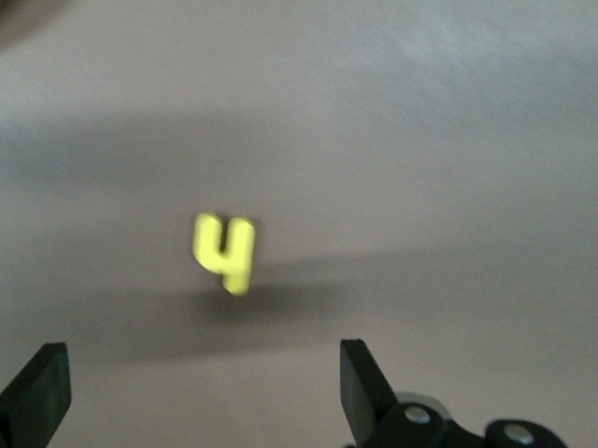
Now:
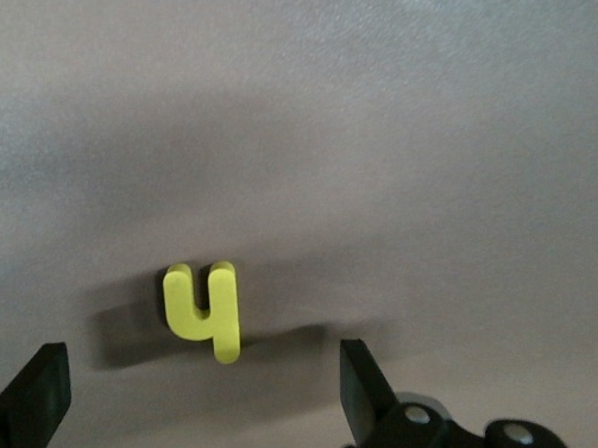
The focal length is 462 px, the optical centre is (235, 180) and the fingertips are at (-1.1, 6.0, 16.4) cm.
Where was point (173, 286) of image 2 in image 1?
[202, 228]
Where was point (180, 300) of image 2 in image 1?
[206, 239]
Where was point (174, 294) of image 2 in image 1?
[202, 234]
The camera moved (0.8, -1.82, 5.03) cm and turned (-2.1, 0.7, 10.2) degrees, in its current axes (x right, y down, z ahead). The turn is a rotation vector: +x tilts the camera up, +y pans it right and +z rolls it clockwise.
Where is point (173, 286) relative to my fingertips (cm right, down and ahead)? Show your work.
In image 1: (202, 228)
Lens distortion: small
Corrected for the turn = (202, 228) rotated by (2.1, -0.7, -10.2) degrees = (204, 217)
Disparity in y = 217 - 286 = -69 px
Pixels from centre = 217 - 180 = 37 px
Depth = (focal length * move down - pixels from centre * move ahead) / disparity = (462 * (-1.82) - 37 * 5.03) / (-69) = (-840.84 - 186.11) / (-69) = -1026.95 / (-69) = 14.9 cm
Right of the camera = (x - centre x) * depth / focal length = (173 - 235) * 14.9 / 462 = -2.0 cm
Down from the camera = (y - centre y) * depth / focal length = (286 - 180) * 14.9 / 462 = 3.4 cm
From the fingertips = (right, down, depth) - fingertips = (-2.0, 3.4, 14.9) - (-1.1, 6.0, 16.4) = (-0.9, -2.6, -1.5) cm
Is that point where the fingertips would close? no
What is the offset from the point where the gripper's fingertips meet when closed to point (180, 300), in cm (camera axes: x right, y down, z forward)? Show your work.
In image 1: (206, 239)
Lens distortion: small
Corrected for the turn = (206, 239) rotated by (2.1, -0.7, -10.2) degrees = (210, 227)
Disparity in y = 227 - 300 = -73 px
Pixels from centre = 227 - 180 = 47 px
Depth = (focal length * move down - pixels from centre * move ahead) / disparity = (462 * (-1.82) - 47 * 5.03) / (-73) = (-840.84 - 236.41) / (-73) = -1077.25 / (-73) = 14.8 cm
Right of the camera = (x - centre x) * depth / focal length = (180 - 235) * 14.8 / 462 = -1.8 cm
Down from the camera = (y - centre y) * depth / focal length = (300 - 180) * 14.8 / 462 = 3.8 cm
From the fingertips = (right, down, depth) - fingertips = (-1.8, 3.8, 14.8) - (-1.1, 6.0, 16.4) = (-0.7, -2.2, -1.6) cm
Is that point where the fingertips would close? no
